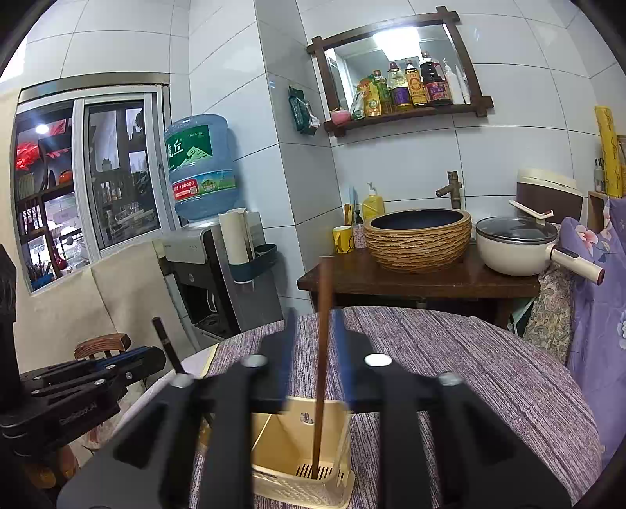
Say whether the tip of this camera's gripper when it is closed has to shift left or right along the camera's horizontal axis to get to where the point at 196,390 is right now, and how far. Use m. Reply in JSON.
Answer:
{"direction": "left", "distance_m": 0.041}

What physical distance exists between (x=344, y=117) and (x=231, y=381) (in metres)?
1.066

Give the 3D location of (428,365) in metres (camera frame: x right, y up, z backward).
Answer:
(0.191, -0.188, -0.337)

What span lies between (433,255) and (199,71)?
4.225 feet

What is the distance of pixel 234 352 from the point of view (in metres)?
0.472

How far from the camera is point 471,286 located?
21.16 inches

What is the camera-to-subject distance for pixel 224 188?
79.6cm

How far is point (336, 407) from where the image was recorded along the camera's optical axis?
0.500 ft

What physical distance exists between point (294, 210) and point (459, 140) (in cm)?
74.6

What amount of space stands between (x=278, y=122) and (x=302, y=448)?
34.90 inches

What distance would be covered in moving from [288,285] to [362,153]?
67.3cm

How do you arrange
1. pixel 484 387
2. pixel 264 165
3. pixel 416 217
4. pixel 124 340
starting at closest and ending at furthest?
pixel 484 387
pixel 124 340
pixel 264 165
pixel 416 217

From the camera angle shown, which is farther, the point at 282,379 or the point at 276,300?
the point at 276,300

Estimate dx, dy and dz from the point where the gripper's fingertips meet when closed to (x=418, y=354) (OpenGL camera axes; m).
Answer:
(0.185, -0.144, -0.242)

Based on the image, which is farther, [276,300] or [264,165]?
[276,300]

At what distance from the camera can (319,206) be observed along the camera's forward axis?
38.97 inches

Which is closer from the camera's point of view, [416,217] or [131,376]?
[131,376]

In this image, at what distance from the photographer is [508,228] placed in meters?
0.519

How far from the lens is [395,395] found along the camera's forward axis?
6.1 cm

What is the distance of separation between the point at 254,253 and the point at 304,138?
0.501m

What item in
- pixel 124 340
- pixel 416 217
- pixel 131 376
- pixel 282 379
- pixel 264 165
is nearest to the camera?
pixel 282 379

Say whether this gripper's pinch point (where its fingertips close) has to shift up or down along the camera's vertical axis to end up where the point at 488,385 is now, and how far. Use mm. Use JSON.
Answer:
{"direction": "down", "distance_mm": 164}

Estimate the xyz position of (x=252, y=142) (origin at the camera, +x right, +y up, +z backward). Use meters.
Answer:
(-0.228, 0.414, -0.816)

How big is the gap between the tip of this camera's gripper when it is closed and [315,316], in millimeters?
459

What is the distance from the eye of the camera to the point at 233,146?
867mm

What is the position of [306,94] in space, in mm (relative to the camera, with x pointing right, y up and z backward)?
(-30, 712, -912)

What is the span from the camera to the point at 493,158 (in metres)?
0.733
